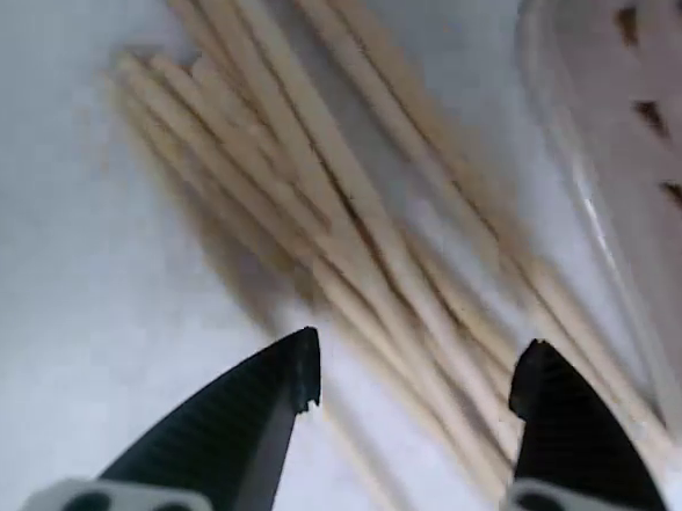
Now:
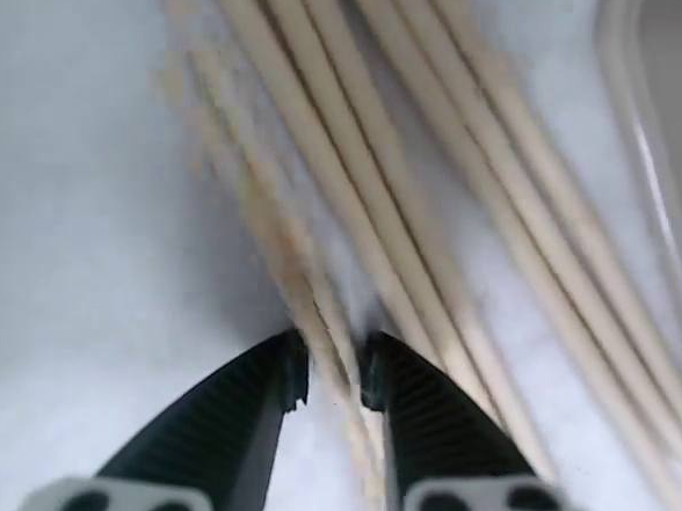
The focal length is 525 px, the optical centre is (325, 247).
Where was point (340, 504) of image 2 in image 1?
[322, 446]
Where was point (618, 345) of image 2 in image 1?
[555, 288]
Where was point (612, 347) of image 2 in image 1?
[550, 290]
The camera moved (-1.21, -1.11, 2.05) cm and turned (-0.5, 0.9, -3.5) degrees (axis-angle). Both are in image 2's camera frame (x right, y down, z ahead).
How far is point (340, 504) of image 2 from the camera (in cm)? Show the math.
Same point in image 1: (322, 446)
Lens distortion: small
With the camera's turn undone = (322, 446) rotated by (0.5, -0.9, 3.5) degrees = (302, 440)
Shift in y = 440 - 504 = -64 px
Pixels from centre = 440 - 247 = 193 px
Depth = (focal length · move down - pixels from centre · move ahead) / shift = (525 · (-1.11) - 193 · 2.05) / (-64) = (-582.75 - 395.65) / (-64) = -978.4 / (-64) = 15.3 cm
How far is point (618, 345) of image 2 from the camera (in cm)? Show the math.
Same point in image 1: (555, 288)
Lens distortion: small
With the camera's turn undone = (555, 288) rotated by (0.5, -0.9, 3.5) degrees = (542, 297)
Shift in x = 542 - 618 = -76 px
Pixels from centre = 542 - 325 = 217 px
Depth = (focal length · move right - pixels from centre · move ahead) / shift = (525 · (-1.21) - 217 · 2.05) / (-76) = (-635.25 - 444.85) / (-76) = -1080.1 / (-76) = 14.2 cm
